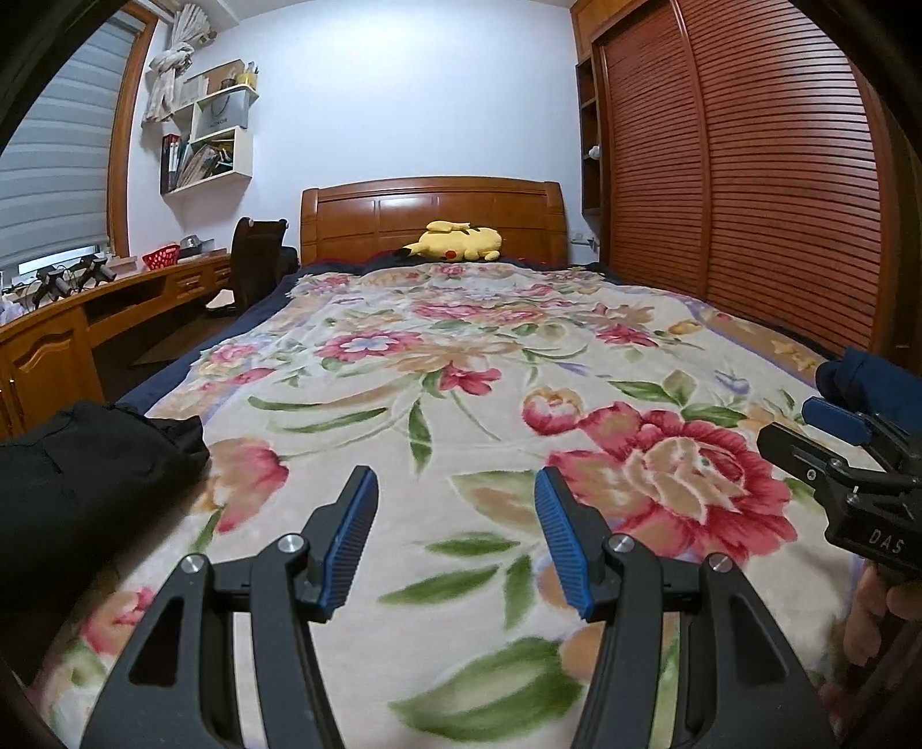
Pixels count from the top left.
i need the depth for the wooden headboard
Give it in feet. roughly 5.6 ft
Is it the yellow plush toy or the floral blanket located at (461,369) that's closer to the camera? the floral blanket
I want to know how far the yellow plush toy located at (454,242) is from the floral blanket. Give it in feet. roughly 3.9 ft
What would the yellow plush toy measure tip to tip, in feet? roughly 1.3 ft
